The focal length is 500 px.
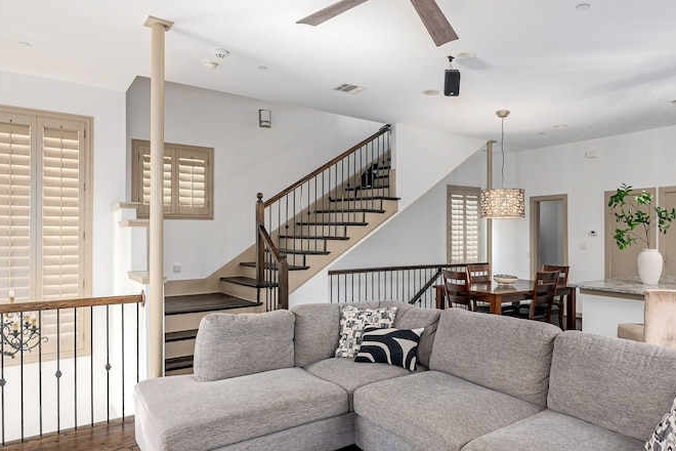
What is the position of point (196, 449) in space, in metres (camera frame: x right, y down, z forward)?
(-0.71, 1.15, 2.71)

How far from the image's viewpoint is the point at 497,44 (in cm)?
379

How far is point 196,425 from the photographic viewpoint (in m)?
2.73

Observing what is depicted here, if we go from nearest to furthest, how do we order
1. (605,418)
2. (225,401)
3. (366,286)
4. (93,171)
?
1. (605,418)
2. (225,401)
3. (93,171)
4. (366,286)

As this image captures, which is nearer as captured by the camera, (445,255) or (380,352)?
(380,352)

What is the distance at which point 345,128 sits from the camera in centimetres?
796

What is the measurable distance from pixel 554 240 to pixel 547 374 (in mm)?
6207

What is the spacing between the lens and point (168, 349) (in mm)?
5024

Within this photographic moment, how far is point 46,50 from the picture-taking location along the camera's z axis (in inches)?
173

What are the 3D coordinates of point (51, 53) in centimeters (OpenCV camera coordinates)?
(-232, -142, 446)

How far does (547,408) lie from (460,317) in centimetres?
89

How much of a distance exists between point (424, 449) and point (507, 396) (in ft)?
2.03

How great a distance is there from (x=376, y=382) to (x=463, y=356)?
59cm

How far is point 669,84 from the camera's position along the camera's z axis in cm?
458

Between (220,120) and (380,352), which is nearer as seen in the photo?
(380,352)

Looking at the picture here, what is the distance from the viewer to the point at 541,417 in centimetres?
251

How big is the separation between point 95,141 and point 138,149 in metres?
0.87

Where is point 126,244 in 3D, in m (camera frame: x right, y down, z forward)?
(-1.93, 0.17, 4.96)

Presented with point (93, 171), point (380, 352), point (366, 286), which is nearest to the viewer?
point (380, 352)

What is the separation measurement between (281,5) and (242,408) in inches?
98.1

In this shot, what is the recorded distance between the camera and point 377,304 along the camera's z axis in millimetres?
4059

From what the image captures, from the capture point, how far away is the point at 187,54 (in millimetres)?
4370

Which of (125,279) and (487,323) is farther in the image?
(125,279)
